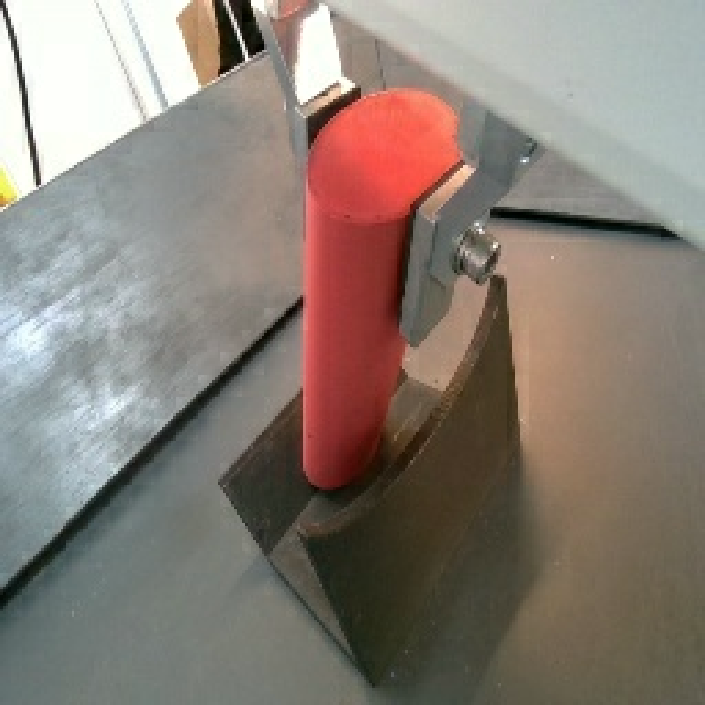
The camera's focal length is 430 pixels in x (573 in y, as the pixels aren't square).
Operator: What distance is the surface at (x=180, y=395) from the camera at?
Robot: It's 13.5 in away.
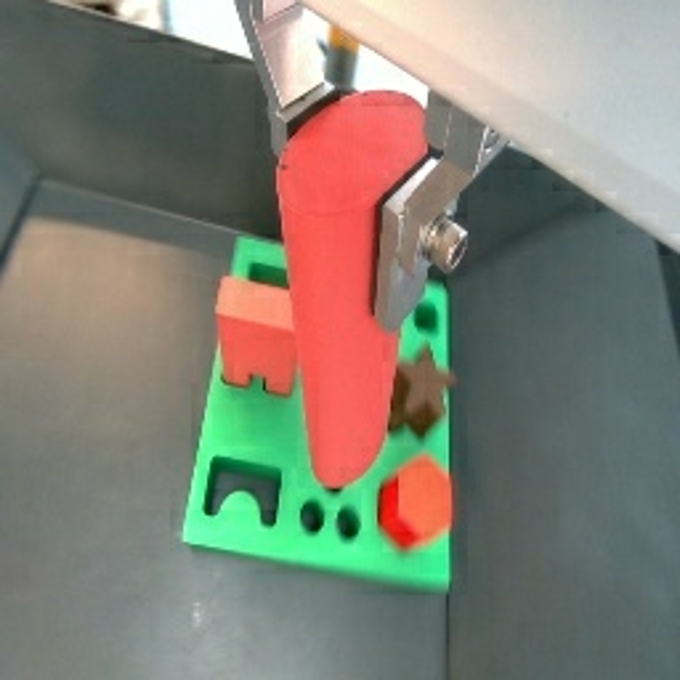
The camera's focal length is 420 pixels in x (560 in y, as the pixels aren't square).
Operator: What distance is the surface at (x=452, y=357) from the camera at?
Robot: It's 18.9 in away.
